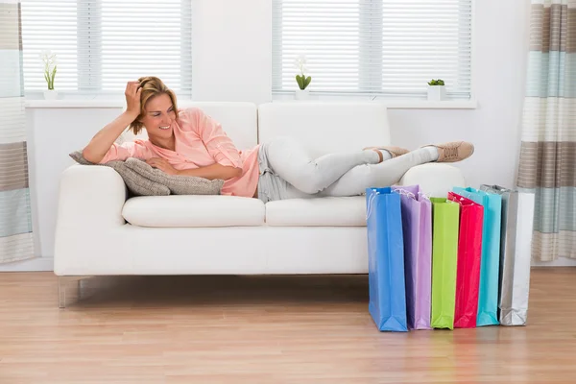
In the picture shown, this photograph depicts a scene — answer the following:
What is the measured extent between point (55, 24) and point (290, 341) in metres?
2.50

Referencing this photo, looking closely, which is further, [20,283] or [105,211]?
[20,283]

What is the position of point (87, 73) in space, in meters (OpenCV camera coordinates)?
(-1.15, -0.68, 4.16)

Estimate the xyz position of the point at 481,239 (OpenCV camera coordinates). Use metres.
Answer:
(0.73, 0.18, 2.73)

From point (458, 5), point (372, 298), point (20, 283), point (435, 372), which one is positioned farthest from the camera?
point (458, 5)

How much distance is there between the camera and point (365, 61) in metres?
4.33

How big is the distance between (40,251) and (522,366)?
8.91 feet

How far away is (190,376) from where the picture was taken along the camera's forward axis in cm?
220

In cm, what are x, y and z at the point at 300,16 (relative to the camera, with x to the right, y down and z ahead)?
(8, -102, 426)

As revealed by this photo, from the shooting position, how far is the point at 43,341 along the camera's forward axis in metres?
2.58

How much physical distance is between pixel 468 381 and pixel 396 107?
2213 millimetres

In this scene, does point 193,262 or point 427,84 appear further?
point 427,84

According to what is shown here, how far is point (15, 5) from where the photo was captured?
374cm

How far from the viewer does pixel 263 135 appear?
3650 millimetres

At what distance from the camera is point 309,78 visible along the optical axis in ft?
13.6

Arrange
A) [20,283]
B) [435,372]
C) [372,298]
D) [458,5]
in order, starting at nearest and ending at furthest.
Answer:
1. [435,372]
2. [372,298]
3. [20,283]
4. [458,5]

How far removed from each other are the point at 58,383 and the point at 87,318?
2.55 ft

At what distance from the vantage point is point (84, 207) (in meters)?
3.02

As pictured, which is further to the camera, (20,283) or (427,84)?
(427,84)

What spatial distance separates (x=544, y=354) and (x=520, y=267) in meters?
0.41

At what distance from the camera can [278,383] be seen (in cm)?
214

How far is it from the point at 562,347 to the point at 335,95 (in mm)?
2221

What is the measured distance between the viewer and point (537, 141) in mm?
4020
